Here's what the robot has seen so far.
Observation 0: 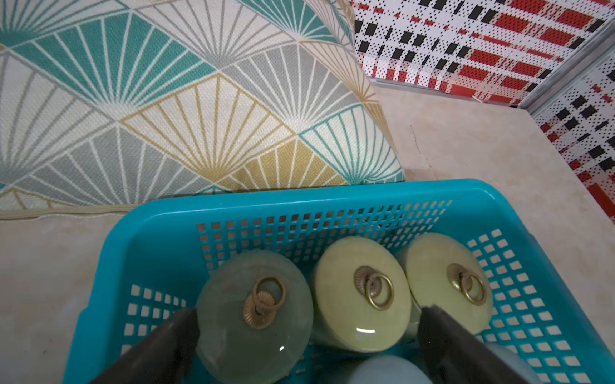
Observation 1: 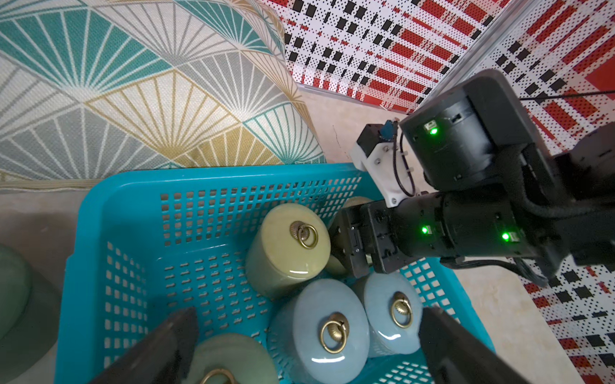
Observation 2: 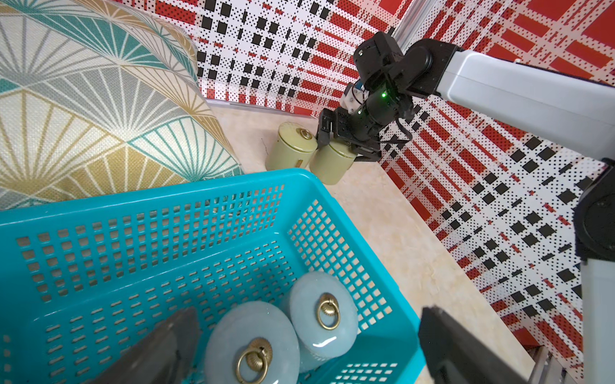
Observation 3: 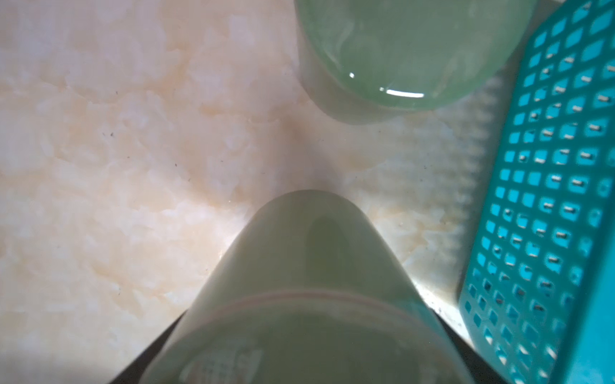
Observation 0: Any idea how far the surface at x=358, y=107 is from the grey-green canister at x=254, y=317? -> 0.177 m
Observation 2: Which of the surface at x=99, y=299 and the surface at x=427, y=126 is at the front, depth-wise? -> the surface at x=99, y=299
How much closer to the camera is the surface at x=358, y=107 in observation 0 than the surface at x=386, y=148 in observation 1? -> 0.043 m
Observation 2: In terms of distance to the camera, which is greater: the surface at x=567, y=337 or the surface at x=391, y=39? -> the surface at x=567, y=337
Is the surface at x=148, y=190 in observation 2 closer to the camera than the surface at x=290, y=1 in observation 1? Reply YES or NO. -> YES
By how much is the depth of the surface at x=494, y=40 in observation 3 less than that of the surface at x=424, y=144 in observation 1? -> 0.096 m
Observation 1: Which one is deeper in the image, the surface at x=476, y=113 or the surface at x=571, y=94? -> the surface at x=571, y=94
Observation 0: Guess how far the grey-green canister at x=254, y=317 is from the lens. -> 0.156 m
